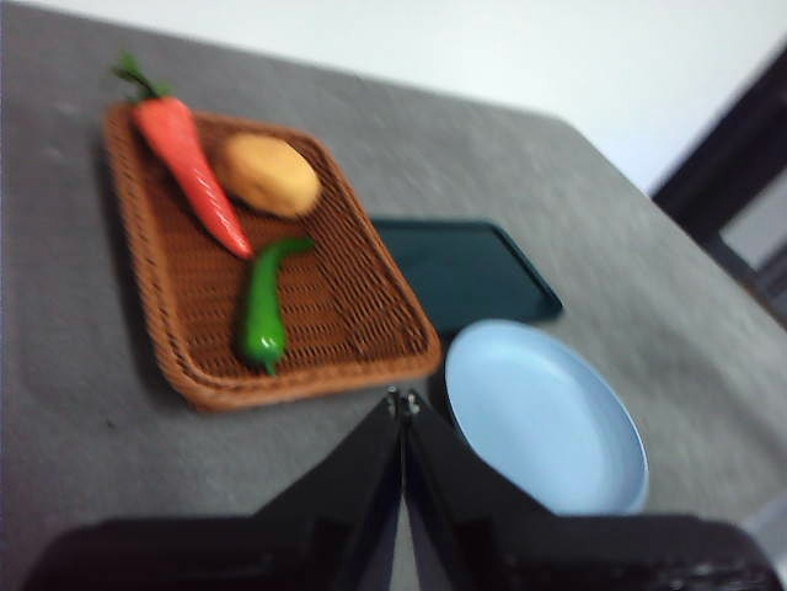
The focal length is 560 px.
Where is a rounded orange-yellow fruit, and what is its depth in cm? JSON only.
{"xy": [272, 172], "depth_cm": 46.8}
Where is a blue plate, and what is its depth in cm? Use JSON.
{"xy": [541, 420], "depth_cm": 50.3}
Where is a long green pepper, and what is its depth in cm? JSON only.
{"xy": [264, 314], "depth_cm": 38.5}
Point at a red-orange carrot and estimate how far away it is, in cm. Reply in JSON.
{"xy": [191, 161], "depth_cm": 43.2}
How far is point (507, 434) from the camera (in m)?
0.472
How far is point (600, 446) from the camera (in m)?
0.514
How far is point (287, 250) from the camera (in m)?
0.465
